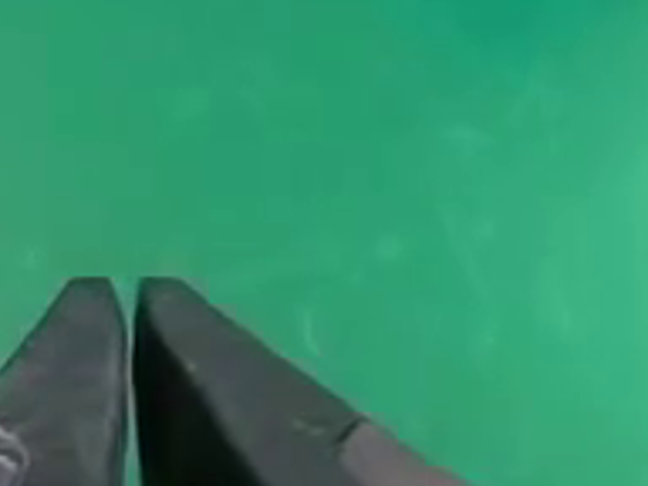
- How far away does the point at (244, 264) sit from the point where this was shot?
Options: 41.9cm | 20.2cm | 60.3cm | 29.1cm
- 20.2cm
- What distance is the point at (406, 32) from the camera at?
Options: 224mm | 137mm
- 224mm
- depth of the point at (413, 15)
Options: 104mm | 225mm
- 225mm
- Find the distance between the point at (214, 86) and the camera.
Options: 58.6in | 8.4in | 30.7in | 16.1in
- 8.4in
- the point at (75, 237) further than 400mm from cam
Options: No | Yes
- No
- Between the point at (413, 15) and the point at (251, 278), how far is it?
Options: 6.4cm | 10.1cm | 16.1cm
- 6.4cm
